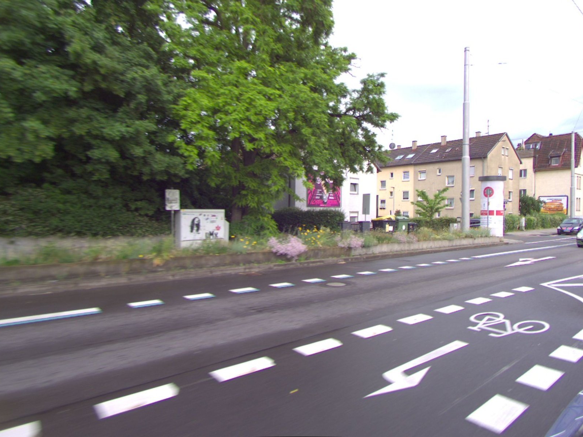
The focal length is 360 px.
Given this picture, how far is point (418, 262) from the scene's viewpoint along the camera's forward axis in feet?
41.0

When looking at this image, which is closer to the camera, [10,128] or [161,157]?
[10,128]

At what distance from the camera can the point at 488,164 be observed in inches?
1602

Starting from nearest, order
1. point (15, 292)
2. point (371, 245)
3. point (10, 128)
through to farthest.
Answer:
point (15, 292) → point (10, 128) → point (371, 245)

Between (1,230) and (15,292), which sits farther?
(1,230)

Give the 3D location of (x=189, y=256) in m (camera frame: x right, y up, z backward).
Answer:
(-2.70, -0.96, -9.68)

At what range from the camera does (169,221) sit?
47.8 feet

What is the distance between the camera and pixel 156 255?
9.19m

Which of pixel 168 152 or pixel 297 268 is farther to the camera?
pixel 168 152

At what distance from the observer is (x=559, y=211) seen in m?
49.3

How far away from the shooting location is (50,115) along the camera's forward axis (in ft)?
33.3

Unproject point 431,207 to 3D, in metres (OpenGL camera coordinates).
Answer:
(10.52, 0.80, -26.81)

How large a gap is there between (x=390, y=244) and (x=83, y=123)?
38.2ft

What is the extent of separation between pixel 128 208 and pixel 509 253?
15.5m

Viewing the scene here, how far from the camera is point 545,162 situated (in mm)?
54801

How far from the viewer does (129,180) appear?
42.1 feet

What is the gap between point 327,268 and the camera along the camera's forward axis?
1077cm

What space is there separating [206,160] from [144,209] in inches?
120

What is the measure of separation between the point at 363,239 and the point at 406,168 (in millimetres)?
38965

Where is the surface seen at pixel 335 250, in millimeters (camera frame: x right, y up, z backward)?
(1586, -1089, -13035)

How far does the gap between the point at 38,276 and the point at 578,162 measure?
211ft

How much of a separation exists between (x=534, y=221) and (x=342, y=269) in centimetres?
3960

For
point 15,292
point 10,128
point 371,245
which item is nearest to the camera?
point 15,292
